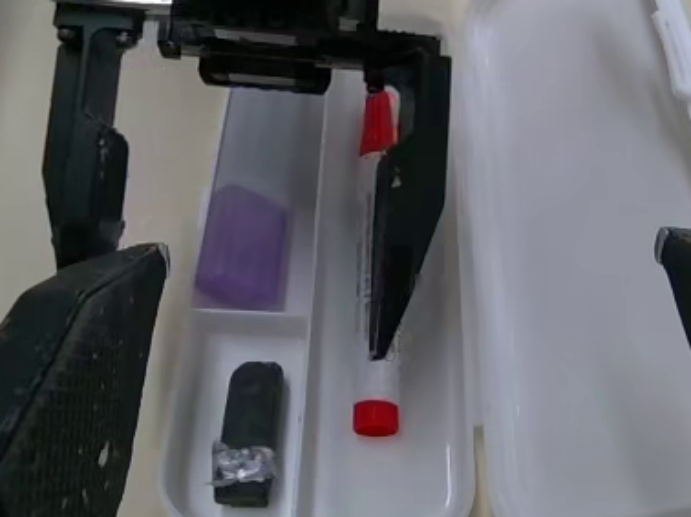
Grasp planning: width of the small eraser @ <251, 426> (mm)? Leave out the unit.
16
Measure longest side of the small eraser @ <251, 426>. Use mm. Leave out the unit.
41
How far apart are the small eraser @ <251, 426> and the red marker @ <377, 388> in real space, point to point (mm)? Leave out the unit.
38
